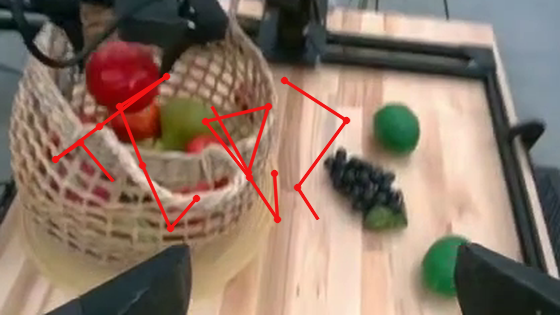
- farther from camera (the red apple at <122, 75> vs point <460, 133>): point <460, 133>
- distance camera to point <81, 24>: 16.3 inches
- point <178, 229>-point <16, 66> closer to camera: point <178, 229>
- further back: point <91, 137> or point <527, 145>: point <527, 145>
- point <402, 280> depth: 22.2 inches
